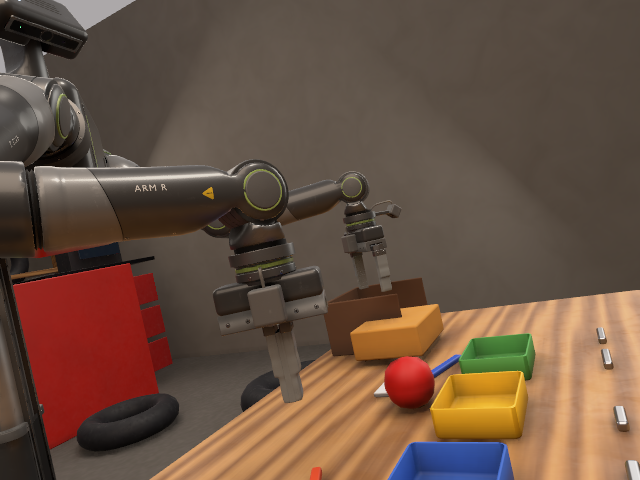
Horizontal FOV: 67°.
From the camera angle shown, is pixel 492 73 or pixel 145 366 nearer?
pixel 492 73

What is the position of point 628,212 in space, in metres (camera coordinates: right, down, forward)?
(2.377, -0.212, 3.727)

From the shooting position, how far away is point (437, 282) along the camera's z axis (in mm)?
4455

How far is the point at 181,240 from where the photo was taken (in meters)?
5.794

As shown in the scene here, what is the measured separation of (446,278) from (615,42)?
2264mm

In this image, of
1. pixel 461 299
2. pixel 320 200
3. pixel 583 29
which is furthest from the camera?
pixel 461 299

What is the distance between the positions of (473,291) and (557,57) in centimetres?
203.1

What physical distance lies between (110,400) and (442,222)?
10.697 feet

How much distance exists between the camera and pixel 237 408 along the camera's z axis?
358.3 centimetres

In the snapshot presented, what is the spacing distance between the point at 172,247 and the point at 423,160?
10.529 ft

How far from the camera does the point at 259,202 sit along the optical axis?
474 millimetres

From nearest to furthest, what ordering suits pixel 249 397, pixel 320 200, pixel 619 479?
pixel 619 479 → pixel 320 200 → pixel 249 397

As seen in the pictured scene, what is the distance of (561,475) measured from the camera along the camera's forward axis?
1.509 ft

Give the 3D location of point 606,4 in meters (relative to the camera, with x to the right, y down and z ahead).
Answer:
(2.160, -1.775, 3.647)

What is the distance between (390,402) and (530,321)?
442mm

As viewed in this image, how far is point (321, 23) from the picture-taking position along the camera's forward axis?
4692 mm

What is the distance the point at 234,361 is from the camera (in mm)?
5172

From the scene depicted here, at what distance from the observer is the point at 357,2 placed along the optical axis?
4.509 metres

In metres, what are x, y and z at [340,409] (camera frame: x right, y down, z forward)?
(0.032, 0.264, 0.755)

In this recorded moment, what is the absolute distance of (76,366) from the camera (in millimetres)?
3871

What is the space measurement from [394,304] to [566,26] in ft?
12.310

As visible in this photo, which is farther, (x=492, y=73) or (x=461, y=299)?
(x=461, y=299)

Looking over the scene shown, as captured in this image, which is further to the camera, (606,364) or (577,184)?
(577,184)
